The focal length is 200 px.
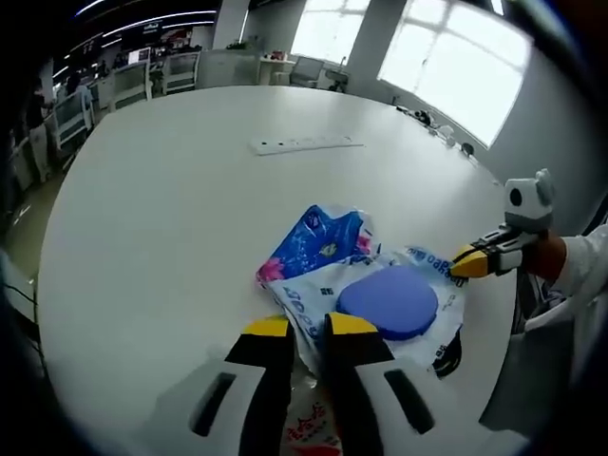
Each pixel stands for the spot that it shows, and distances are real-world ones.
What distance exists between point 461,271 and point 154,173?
44.8 cm

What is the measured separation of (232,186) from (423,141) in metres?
0.892

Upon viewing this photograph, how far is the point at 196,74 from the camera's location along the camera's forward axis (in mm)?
1641

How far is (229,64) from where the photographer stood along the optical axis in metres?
1.974

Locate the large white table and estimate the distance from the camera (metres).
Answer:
[152, 237], 0.178 metres

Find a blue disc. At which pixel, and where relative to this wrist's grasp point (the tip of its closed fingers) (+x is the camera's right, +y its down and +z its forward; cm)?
[388, 302], offset (6.4, 1.0, 1.7)

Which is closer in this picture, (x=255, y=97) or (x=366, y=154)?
(x=366, y=154)

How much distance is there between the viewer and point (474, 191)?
1.914 ft

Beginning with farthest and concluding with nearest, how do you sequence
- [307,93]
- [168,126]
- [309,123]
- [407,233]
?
[307,93] > [309,123] > [168,126] > [407,233]

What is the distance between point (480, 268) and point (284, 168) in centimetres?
31.4

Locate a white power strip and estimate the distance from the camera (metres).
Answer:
(306, 144), 0.392 metres

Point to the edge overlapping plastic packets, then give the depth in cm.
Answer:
[323, 249], 22.0 cm

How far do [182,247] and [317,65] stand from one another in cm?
311.7

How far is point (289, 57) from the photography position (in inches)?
123.48

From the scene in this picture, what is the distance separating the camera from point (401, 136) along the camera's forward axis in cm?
67.3

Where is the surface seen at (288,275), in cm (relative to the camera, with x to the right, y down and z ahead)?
(-2.1, 4.8, 18.7)

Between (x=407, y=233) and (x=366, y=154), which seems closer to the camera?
(x=407, y=233)

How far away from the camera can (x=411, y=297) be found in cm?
14.9

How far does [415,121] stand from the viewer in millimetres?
1168

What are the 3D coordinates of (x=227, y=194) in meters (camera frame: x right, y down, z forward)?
(-0.111, -0.043, 0.250)

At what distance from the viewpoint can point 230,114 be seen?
43.2 centimetres
